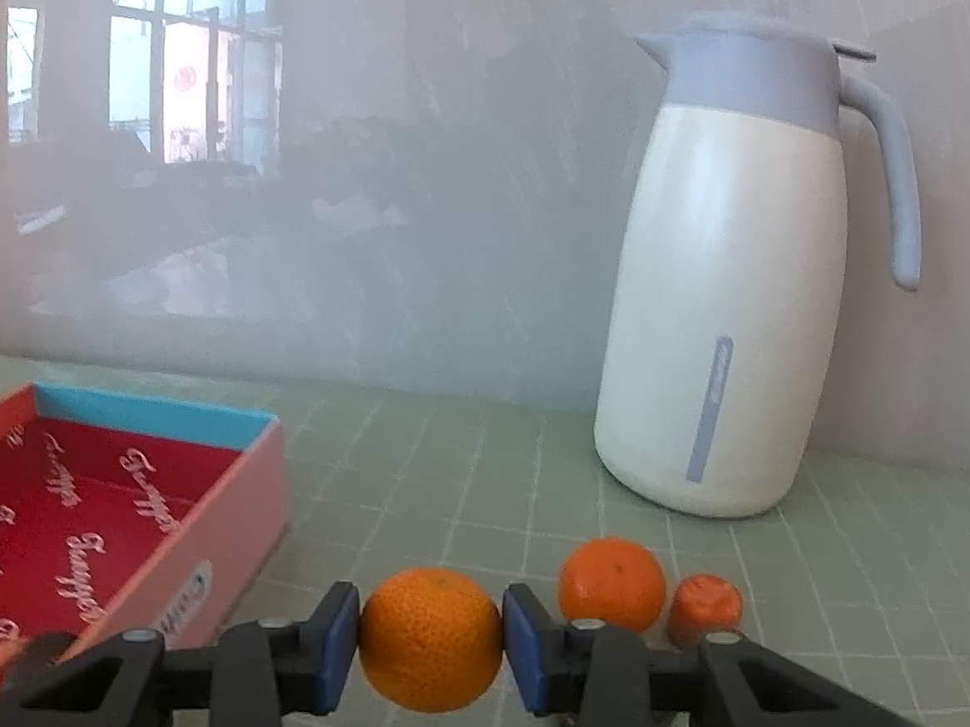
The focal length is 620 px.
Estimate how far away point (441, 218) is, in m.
0.40
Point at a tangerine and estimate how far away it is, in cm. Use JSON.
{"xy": [429, 631], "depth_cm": 11.6}
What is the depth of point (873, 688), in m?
0.20
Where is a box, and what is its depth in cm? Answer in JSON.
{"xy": [96, 515], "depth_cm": 28.9}
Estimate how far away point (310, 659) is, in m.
0.09
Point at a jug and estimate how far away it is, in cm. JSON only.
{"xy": [729, 278], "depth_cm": 25.7}
